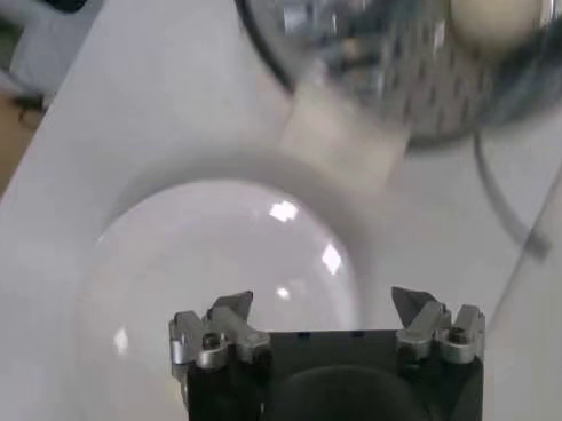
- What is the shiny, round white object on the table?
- It looks like a plate.
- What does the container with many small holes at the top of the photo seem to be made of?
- It seems to be made of metal.
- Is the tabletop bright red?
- No, it's white.
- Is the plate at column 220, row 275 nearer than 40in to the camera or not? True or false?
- True.
